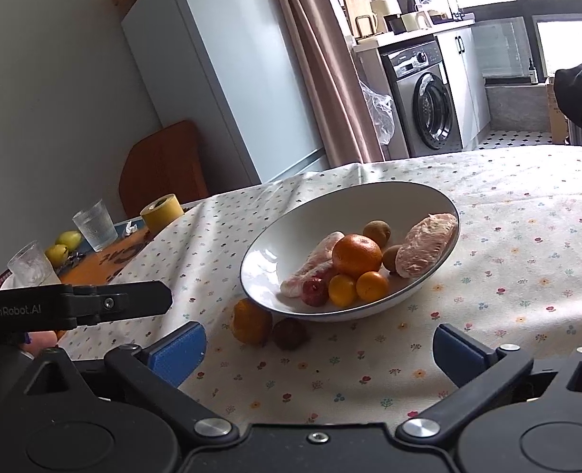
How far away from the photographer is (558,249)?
0.240 metres

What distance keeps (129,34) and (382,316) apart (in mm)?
1522

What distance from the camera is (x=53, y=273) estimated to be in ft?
1.764

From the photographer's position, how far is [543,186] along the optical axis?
1.058ft

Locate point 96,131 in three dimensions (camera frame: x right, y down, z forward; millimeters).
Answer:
(-808, -431, 1261)

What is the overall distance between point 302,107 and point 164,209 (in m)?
0.791

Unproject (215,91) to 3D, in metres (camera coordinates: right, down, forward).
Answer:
(-0.247, -0.462, 1.054)

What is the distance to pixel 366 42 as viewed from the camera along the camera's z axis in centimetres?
144.2

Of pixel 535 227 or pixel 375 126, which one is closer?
pixel 535 227

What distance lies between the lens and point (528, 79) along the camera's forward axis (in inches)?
81.25

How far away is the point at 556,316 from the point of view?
0.188m

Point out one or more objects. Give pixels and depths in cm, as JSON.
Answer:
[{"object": "dark red fruit", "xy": [290, 333], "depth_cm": 27.2}, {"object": "white bowl", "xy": [308, 231], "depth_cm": 39.6}, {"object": "yellow tape roll", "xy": [161, 213], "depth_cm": 64.6}]

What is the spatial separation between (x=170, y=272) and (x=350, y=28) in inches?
60.82

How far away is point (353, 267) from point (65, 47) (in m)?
1.502

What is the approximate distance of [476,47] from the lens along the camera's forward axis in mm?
2209

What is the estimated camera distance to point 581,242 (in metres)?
0.232

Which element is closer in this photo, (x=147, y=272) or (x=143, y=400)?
(x=143, y=400)

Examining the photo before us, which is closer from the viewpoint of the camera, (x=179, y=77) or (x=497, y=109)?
(x=179, y=77)
